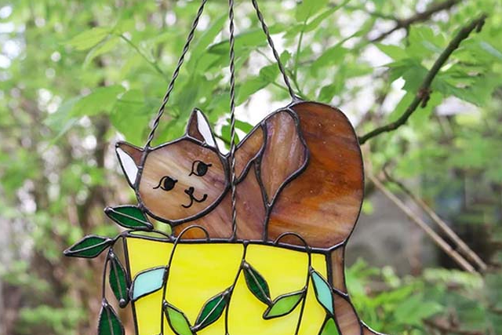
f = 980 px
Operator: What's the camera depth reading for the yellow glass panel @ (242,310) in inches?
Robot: 21.2
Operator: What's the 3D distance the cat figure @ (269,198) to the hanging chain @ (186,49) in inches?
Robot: 3.6
